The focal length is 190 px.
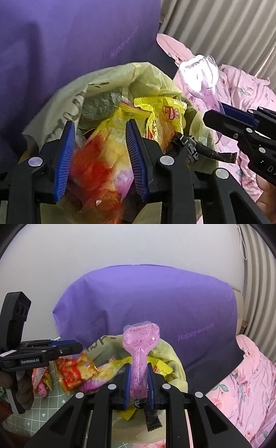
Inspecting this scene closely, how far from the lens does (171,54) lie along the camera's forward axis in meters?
1.140

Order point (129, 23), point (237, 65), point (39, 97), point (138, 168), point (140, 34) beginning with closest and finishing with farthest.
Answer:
1. point (138, 168)
2. point (39, 97)
3. point (129, 23)
4. point (140, 34)
5. point (237, 65)

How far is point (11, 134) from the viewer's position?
0.747 feet

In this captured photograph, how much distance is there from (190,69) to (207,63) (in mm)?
36

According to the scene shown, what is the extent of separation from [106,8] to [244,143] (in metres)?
0.294

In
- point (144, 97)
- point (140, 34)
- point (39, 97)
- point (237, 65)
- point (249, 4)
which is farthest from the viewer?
point (237, 65)

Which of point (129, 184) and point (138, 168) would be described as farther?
point (129, 184)

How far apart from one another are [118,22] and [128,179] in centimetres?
33.4

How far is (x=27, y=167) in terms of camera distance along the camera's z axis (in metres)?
0.067

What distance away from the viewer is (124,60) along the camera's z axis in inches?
23.85

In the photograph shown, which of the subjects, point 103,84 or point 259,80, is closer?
point 103,84

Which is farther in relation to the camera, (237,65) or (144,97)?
(237,65)

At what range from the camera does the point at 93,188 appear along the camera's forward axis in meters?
0.151

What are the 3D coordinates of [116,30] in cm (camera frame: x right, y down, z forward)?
(-4.4, -17.7, 38.3)

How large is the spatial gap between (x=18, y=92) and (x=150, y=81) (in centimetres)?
16.7

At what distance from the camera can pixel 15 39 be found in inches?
6.03

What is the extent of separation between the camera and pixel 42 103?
0.224 m

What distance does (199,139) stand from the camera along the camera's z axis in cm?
24.4

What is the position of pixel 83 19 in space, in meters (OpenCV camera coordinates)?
(-0.071, -0.126, 0.227)

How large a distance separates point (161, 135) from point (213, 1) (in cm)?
172.9

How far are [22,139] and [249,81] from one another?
161.0 centimetres

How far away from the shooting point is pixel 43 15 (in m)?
0.160

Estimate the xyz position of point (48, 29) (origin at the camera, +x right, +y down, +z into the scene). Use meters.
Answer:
(-0.095, -0.088, 0.172)
